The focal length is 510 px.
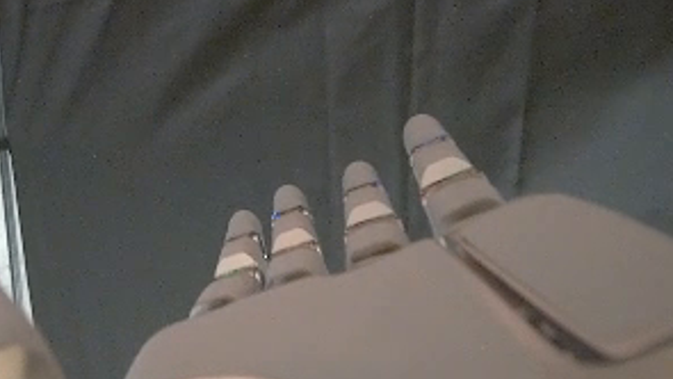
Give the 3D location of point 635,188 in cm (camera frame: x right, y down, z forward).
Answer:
(24.3, -0.3, 50.6)

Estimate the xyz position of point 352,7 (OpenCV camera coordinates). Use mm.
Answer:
(13, -183, 568)

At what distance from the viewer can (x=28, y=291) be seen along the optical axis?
3.044ft

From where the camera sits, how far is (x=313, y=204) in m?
0.630

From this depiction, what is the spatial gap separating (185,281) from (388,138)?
0.372 m

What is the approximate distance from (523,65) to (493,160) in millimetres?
86

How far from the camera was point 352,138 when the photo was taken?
1.950 feet

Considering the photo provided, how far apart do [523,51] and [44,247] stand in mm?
837

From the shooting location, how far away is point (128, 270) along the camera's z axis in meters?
0.791

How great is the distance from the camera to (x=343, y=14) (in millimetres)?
573

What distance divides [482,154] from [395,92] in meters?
0.102

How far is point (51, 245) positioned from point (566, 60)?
842 millimetres

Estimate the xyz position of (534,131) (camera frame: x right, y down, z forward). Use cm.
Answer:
(17.4, -5.1, 52.4)

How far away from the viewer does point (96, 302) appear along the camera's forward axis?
0.841 metres

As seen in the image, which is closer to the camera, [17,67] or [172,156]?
[172,156]

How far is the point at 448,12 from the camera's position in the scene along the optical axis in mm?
532

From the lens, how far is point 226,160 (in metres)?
0.670

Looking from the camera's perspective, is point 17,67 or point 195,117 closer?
point 195,117

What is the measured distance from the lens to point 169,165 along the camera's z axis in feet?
2.336

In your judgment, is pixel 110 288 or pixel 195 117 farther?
pixel 110 288

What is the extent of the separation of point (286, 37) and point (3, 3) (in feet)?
1.967

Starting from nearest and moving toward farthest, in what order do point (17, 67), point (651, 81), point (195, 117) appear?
point (651, 81) → point (195, 117) → point (17, 67)

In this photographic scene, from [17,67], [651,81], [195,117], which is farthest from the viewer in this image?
[17,67]
